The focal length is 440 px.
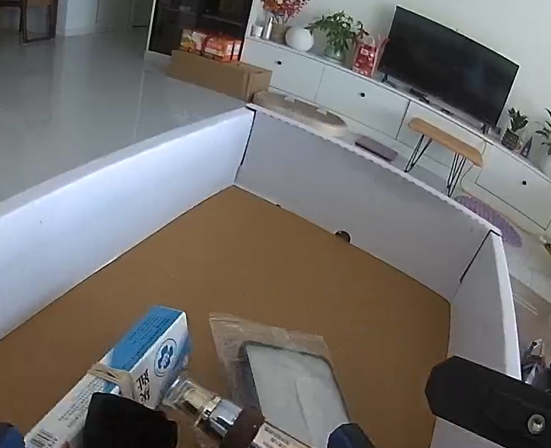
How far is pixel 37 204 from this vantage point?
0.772 feet

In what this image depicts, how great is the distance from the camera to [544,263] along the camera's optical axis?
7.592 ft

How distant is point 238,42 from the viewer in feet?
9.613

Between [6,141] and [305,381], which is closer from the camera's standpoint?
[305,381]

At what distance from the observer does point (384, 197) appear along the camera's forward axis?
0.459m

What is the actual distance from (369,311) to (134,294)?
0.679ft

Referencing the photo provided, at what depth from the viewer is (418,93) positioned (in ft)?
9.265

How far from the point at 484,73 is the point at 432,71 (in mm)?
363

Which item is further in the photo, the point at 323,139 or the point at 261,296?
the point at 323,139

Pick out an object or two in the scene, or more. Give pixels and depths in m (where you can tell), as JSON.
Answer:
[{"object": "dark television", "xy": [448, 64], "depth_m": 2.668}, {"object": "clear sleeve", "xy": [288, 388]}, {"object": "white-walled box", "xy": [13, 225], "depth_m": 0.220}]

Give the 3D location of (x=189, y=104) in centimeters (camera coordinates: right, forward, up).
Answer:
(-49.0, 256.5, 73.9)

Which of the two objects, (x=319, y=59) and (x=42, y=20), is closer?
(x=319, y=59)

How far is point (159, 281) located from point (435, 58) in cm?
290.8

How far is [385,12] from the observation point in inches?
107.47

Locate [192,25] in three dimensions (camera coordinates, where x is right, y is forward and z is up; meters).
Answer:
(-0.556, 3.170, 1.587)

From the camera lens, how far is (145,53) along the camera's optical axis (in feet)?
11.032

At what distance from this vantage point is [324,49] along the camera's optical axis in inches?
115.88

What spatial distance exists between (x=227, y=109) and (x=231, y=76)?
12.63 inches
